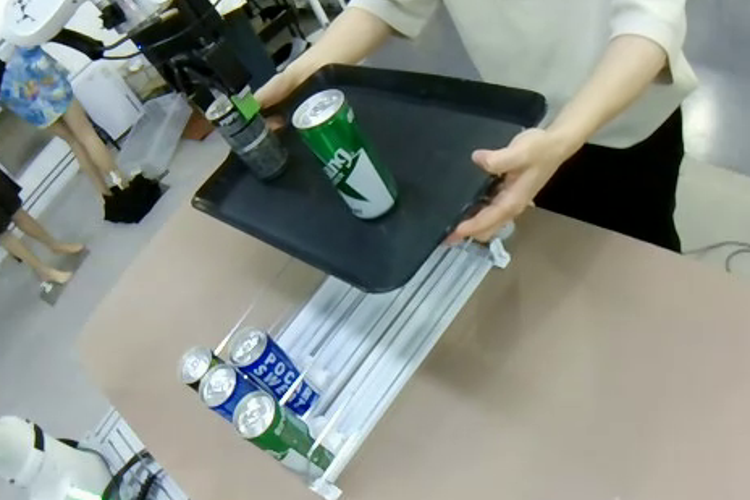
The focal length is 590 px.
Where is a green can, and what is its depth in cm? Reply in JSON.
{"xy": [327, 125], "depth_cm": 50.7}
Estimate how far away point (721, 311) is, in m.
0.625
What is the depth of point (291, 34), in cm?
306.7
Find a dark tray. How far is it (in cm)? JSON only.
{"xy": [424, 122], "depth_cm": 65.9}
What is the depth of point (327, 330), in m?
0.779
